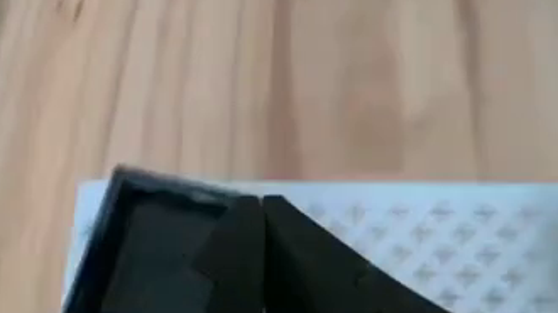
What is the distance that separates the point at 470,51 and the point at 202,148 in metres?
0.204

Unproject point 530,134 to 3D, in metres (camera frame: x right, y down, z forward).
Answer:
(0.163, -0.015, 0.380)

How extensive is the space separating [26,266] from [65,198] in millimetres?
53

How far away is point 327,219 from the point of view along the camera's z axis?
22.5cm

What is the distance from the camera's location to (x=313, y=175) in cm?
37.7

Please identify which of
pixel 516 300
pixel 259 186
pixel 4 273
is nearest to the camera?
pixel 516 300

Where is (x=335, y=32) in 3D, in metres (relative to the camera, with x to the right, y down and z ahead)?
(0.041, -0.093, 0.417)

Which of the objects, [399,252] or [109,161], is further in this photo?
[109,161]

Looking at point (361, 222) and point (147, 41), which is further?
point (147, 41)

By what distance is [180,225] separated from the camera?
0.207 metres

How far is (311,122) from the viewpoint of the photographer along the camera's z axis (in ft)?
1.283

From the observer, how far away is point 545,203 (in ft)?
0.734

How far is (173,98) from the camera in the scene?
403 millimetres

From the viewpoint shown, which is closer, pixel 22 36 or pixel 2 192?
pixel 2 192

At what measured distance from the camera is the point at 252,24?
0.424 metres

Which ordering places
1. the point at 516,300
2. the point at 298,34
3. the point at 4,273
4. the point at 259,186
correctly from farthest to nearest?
the point at 298,34
the point at 4,273
the point at 259,186
the point at 516,300

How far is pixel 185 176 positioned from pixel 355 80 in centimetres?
14.1

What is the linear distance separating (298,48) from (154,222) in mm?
240

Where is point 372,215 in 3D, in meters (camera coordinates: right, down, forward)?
(0.036, 0.023, 0.225)

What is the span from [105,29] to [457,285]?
336 millimetres

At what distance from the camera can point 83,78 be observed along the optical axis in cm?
41.5

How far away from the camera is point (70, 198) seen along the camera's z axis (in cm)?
37.9
